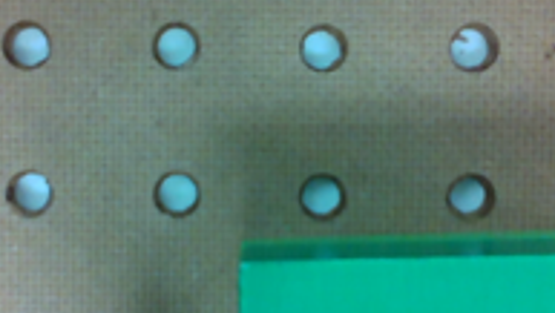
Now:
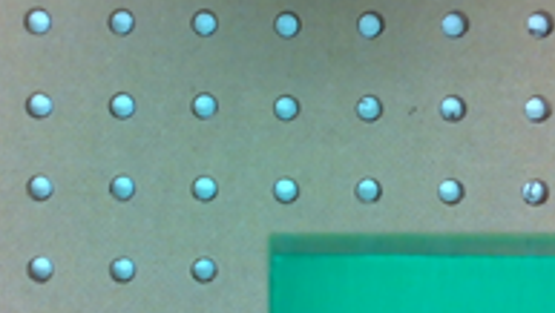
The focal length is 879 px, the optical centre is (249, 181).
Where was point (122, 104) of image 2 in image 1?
[28, 44]
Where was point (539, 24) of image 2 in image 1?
out of view
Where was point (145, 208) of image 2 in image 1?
[71, 229]
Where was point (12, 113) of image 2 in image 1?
out of view
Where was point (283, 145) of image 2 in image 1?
[317, 115]
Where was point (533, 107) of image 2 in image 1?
out of view
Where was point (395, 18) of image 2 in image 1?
out of view
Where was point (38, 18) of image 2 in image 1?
out of view
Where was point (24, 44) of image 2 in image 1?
out of view
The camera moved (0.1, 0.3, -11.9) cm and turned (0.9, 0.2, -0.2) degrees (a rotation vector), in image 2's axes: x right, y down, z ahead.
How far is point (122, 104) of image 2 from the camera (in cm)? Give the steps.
Match in image 1: (28, 44)
Lens distortion: small
With the camera's turn undone = (28, 44) rotated by (-0.9, -0.2, 0.2) degrees = (26, 57)
Disparity in x = 26 - 122 = -96 px
Pixels from centre = 26 - 249 = -223 px
Depth = (focal length · move right - pixels from centre · move ahead) / disparity = (879 · 0.1 - (-223) · (-11.9)) / (-96) = (87.9 - 2653.7) / (-96) = -2565.8 / (-96) = 26.7 cm
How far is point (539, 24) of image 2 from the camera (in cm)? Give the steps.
Match in image 1: out of view, so can't triangulate
Depth ≈ 27.0 cm
